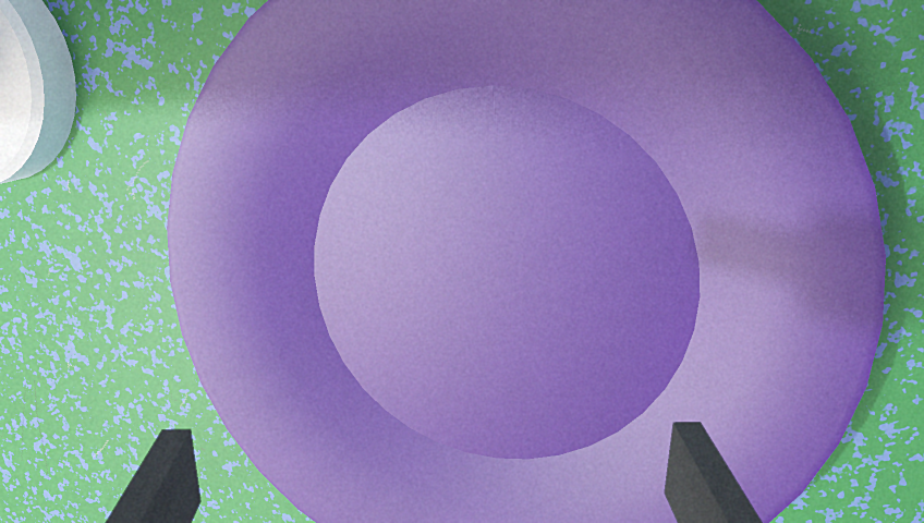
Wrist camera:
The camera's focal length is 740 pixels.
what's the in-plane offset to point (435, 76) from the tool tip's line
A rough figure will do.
right by 0 centimeters and up by 4 centimeters
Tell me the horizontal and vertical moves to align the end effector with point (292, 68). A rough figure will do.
left by 5 centimeters and up by 5 centimeters
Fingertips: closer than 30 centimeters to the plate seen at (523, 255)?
yep
